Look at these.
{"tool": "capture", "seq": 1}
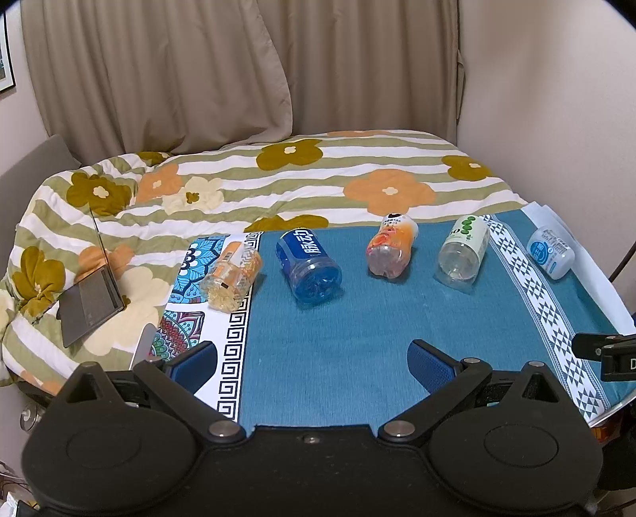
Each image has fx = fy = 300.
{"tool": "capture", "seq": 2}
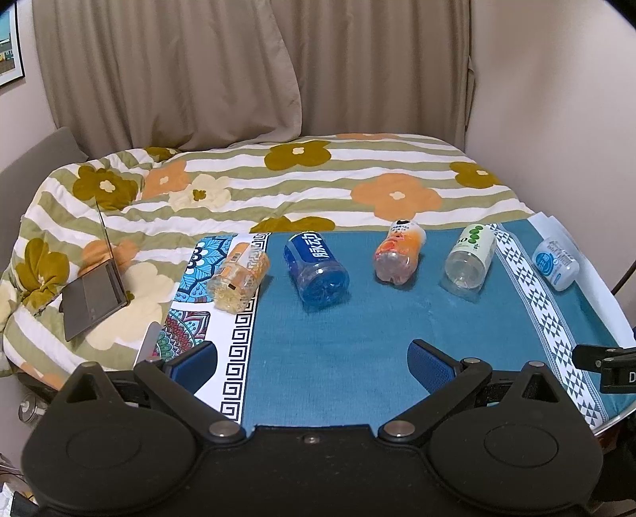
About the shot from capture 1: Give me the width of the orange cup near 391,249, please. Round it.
6 centimeters
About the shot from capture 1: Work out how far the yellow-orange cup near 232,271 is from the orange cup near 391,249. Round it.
20 centimeters
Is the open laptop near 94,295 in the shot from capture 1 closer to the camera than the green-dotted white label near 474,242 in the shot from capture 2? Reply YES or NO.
NO
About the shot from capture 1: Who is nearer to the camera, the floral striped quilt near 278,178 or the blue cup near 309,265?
the blue cup
